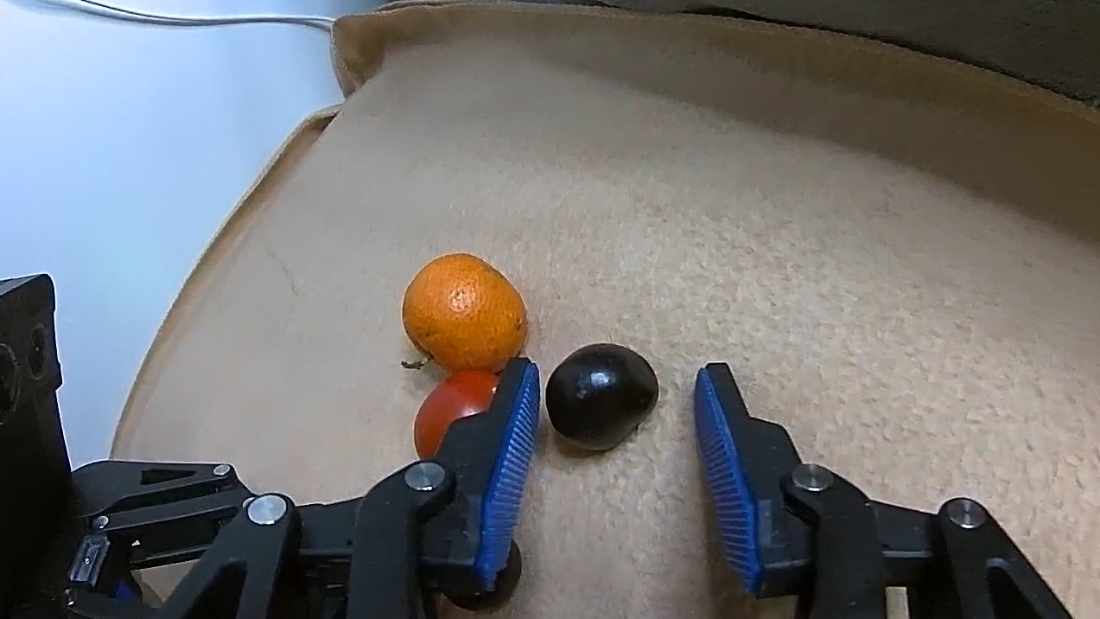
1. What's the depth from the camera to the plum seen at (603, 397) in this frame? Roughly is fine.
12 centimetres.
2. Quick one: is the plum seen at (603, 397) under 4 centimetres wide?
Yep.
